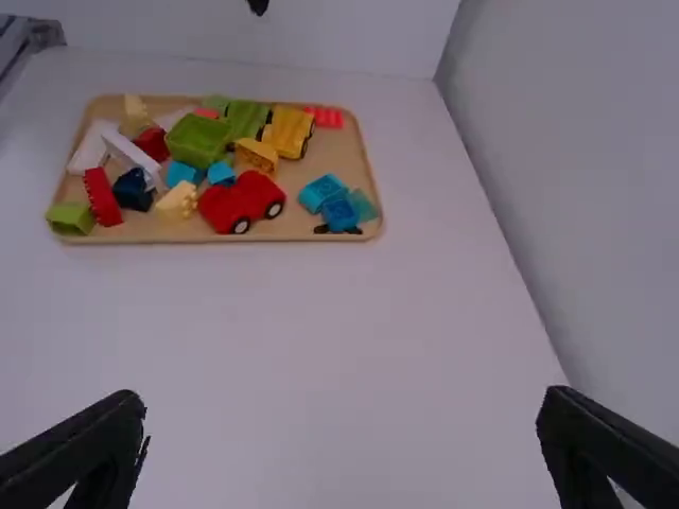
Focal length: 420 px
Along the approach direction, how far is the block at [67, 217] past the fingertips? about 326 mm
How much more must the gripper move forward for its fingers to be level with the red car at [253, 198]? about 393 mm
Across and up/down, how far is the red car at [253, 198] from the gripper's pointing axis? 104 mm left, 74 mm down
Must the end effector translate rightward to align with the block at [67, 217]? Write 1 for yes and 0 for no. 0
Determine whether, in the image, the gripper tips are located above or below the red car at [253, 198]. below
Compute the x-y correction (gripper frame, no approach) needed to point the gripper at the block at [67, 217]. 281 mm left, 73 mm down
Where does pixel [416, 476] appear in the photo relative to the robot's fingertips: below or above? below
